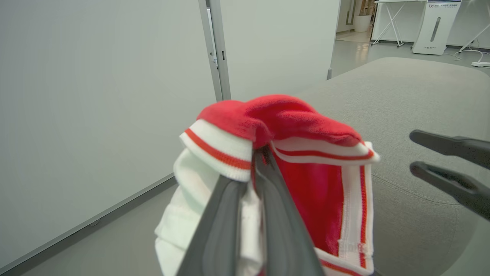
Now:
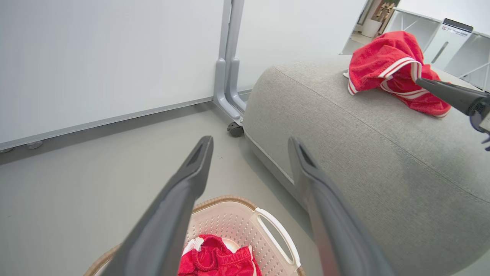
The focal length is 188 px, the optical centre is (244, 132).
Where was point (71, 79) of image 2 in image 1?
[113, 169]
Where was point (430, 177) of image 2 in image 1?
[393, 193]
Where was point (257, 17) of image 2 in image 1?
[241, 74]
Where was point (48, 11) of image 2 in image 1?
[90, 129]
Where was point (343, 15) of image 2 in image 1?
[319, 39]
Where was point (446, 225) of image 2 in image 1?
[418, 231]
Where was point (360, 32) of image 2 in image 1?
[353, 30]
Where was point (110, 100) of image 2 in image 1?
[144, 174]
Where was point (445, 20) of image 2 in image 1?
out of view
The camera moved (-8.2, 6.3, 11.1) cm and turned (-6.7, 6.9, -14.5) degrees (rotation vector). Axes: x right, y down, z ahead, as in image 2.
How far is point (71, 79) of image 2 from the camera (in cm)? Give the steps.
In image 1: (113, 169)
Lens distortion: too large to triangulate
Depth by eye ≈ 45.0 cm
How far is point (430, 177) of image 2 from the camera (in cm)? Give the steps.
In image 1: (393, 193)
Lens distortion: too large to triangulate
Depth by eye ≈ 27.4 cm
